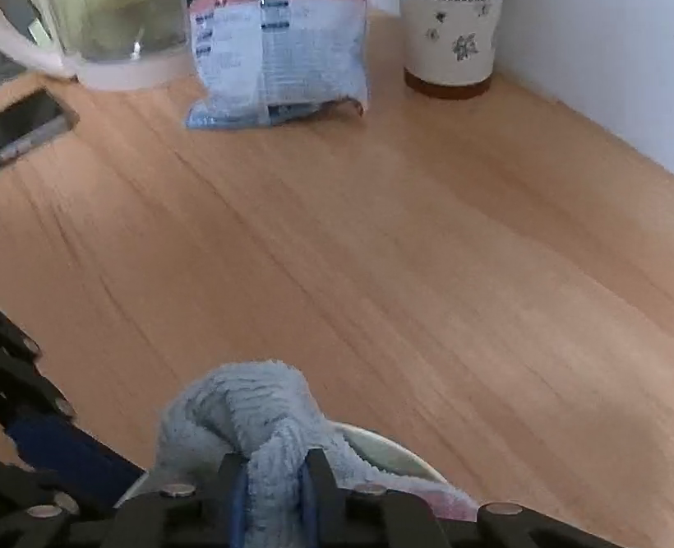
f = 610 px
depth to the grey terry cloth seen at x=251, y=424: 5.0 inches
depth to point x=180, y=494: 3.8 inches
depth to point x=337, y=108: 16.5 inches
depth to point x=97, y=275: 12.8 inches
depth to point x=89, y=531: 3.2 inches
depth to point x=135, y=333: 11.6 inches
